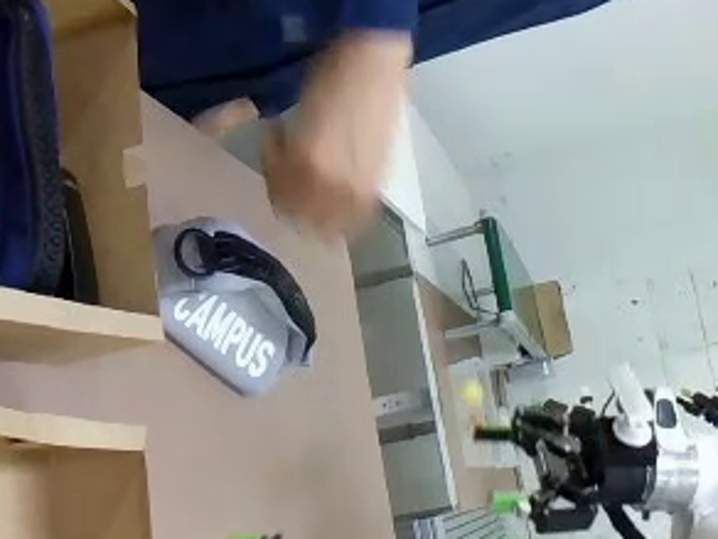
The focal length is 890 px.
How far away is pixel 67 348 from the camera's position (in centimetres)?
51.4

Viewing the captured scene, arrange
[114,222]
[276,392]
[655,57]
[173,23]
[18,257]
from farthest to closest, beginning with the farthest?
[655,57], [276,392], [173,23], [114,222], [18,257]

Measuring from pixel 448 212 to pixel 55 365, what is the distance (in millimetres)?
1850

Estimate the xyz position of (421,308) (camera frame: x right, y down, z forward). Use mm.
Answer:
(146, 92, 2083)

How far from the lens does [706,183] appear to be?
3.500 metres

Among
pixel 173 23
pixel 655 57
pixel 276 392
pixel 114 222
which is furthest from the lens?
pixel 655 57

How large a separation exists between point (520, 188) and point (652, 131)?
2.063ft

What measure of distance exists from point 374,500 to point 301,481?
0.236 m

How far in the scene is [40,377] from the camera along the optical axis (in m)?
0.554

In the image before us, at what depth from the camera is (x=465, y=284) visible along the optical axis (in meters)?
2.478

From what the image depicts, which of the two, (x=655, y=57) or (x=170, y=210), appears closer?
(x=170, y=210)

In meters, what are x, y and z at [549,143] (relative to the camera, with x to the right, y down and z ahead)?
(0.823, -0.554, 3.811)

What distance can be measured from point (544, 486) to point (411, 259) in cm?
127.2

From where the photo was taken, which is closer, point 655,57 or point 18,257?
point 18,257

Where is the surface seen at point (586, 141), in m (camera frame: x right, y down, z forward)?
(0.972, -0.560, 3.739)

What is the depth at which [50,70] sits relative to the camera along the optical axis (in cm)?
50.1

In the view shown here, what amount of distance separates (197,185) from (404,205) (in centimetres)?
98.5

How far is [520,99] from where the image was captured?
11.523 ft

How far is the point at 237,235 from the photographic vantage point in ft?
2.403

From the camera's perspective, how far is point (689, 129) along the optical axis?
11.860 feet

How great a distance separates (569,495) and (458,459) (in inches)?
46.86

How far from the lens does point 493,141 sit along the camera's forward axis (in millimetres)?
3769

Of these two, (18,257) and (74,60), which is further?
(74,60)
